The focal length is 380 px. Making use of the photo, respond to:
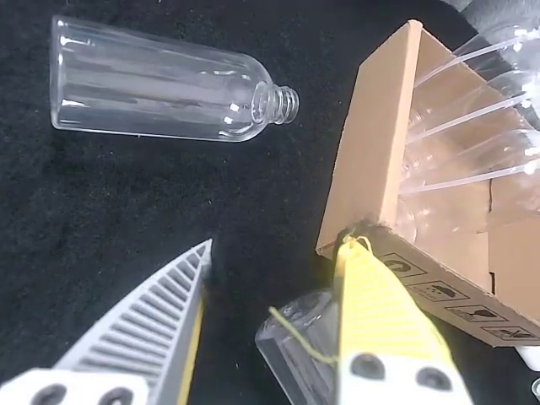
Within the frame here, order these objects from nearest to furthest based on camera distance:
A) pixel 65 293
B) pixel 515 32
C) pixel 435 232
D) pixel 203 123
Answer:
pixel 65 293
pixel 203 123
pixel 515 32
pixel 435 232

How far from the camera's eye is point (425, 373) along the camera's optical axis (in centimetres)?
7.6

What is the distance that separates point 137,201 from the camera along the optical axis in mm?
169

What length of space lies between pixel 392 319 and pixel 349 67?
8.66 inches

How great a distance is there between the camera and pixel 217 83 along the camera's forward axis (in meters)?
0.17

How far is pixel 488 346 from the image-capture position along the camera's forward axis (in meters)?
0.25

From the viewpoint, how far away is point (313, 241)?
0.21m

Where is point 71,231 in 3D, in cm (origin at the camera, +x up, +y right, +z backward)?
(-1.4, -7.6, -15.3)

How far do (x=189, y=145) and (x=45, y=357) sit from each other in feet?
0.35

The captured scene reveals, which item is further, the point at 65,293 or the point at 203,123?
the point at 203,123

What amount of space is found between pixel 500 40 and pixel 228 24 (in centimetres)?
15.9

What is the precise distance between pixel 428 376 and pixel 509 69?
210mm

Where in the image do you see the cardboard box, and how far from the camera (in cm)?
(371, 152), 20.2 cm

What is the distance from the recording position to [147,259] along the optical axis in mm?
163

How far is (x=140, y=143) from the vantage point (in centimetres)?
17.9

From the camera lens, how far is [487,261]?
0.28m

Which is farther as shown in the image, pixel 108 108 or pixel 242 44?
pixel 242 44

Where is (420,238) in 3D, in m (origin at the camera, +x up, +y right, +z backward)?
(-0.027, 0.104, -0.251)
